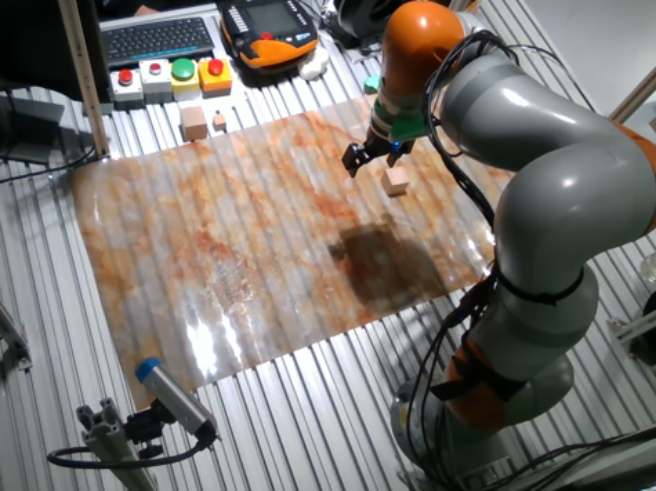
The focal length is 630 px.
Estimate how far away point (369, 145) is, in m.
1.239
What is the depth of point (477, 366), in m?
0.937
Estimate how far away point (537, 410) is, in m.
0.965
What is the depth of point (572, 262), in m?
0.743
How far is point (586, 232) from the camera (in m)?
0.707
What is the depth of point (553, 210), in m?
0.703
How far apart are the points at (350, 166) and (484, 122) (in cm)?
45.4
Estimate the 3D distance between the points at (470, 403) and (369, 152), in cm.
53.3
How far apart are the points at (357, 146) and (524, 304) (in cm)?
51.4
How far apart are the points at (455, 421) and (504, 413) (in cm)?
7.9
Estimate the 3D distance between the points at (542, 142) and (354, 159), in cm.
47.8
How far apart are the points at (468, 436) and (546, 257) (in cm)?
39.7
